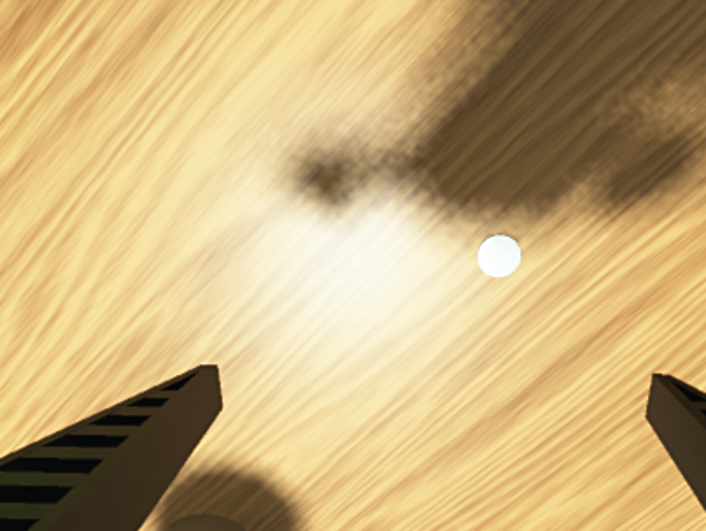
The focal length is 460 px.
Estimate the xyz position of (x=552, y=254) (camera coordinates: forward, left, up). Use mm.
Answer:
(206, -95, 5)

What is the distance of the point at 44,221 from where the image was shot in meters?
0.24

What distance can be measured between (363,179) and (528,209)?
0.08 meters

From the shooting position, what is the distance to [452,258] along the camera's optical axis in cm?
21.4

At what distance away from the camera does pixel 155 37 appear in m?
0.21

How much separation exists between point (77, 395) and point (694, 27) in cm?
33.5

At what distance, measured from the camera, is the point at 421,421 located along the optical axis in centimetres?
24.2

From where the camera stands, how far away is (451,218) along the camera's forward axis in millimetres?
208

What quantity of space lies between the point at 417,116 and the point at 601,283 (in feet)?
0.38

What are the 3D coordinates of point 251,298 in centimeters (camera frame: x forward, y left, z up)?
(23.5, 4.6, -1.6)

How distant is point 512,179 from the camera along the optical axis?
7.83 inches

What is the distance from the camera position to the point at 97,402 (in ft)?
0.87

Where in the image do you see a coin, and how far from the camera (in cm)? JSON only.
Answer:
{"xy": [498, 254], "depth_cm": 20.8}

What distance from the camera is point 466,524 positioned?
0.26 m

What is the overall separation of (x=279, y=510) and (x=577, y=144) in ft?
0.81
